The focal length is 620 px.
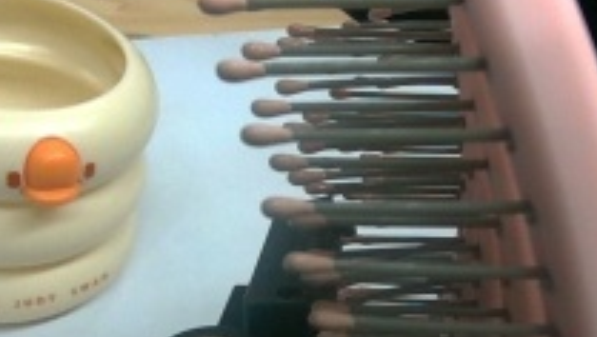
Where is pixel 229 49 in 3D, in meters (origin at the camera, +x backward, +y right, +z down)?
(-0.479, -0.049, -0.087)

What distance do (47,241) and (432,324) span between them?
0.600 feet

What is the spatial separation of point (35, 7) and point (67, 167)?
0.088 metres

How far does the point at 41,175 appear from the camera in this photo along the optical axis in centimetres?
19.9

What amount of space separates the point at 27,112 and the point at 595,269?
184 millimetres

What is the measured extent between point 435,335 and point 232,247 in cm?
25.3

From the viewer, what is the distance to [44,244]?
223 millimetres

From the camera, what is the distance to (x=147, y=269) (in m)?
0.293

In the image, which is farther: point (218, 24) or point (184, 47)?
point (218, 24)

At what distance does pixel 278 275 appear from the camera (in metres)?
0.088

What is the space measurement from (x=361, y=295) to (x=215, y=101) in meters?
0.349

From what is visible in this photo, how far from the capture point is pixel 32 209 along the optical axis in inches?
8.46

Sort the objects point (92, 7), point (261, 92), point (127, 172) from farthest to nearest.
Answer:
point (92, 7), point (261, 92), point (127, 172)

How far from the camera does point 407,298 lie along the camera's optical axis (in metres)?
0.078

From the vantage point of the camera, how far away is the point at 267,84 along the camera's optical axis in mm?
458

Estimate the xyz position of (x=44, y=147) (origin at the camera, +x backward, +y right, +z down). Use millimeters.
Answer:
(-199, -77, -6)

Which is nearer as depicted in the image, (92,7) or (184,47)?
(184,47)

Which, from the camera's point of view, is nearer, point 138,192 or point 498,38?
point 498,38

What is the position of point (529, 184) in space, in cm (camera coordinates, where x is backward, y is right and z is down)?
(-5.9, 2.3, 0.2)

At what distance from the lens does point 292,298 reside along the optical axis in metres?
0.081

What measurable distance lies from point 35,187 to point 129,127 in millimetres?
38

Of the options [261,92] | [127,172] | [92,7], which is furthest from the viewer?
[92,7]

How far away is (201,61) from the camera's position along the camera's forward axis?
451 millimetres
